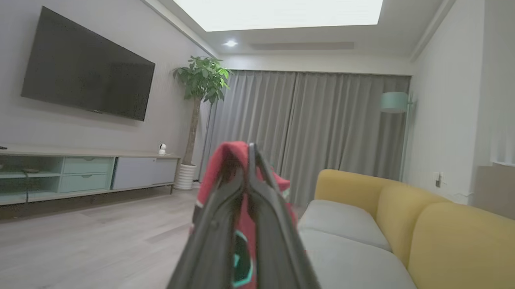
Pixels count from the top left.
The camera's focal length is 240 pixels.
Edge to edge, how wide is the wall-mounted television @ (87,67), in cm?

Approx. 73 centimeters.

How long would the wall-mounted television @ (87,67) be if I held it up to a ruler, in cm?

Approx. 120 centimeters.

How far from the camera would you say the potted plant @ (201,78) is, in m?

Approx. 3.41 meters.

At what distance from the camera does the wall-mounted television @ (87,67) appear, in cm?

Approx. 220 centimeters.

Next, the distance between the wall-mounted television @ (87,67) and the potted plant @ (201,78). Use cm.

Approx. 149 centimeters.

